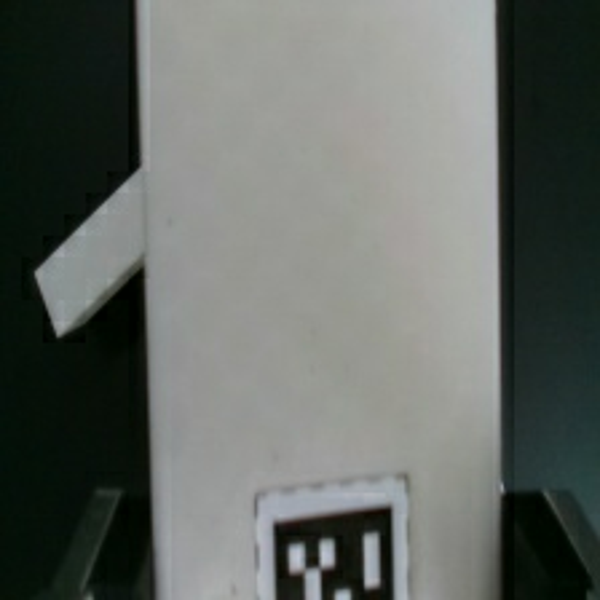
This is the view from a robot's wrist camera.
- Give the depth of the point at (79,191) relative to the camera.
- 22.0 cm
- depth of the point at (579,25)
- 22.7 cm
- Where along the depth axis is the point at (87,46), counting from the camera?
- 21.8 cm
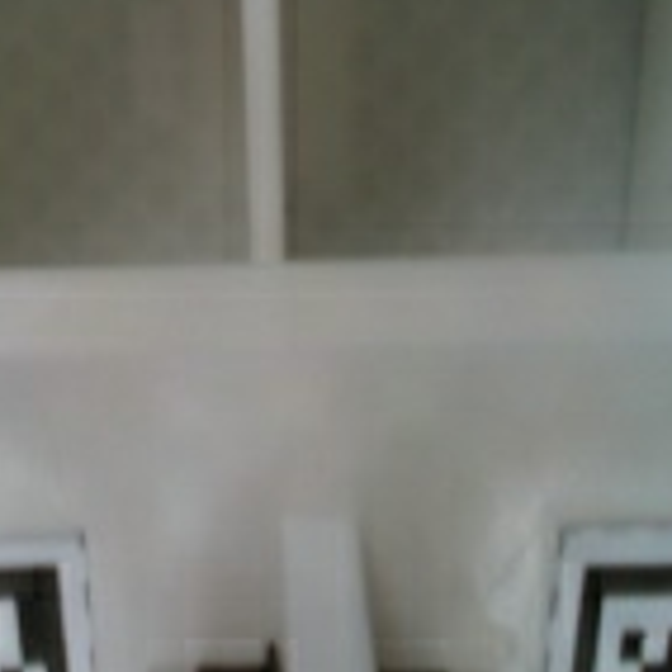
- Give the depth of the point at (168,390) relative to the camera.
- 6.8 cm
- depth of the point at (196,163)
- 12.2 cm
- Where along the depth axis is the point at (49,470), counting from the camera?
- 6.9 cm
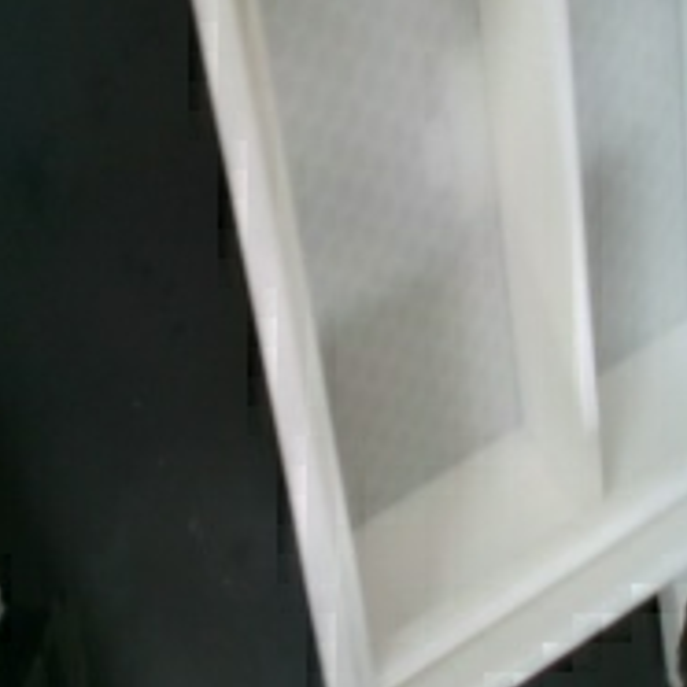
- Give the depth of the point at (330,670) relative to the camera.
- 12.3 cm
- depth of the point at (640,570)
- 14.0 cm
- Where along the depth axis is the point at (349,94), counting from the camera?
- 16.1 cm
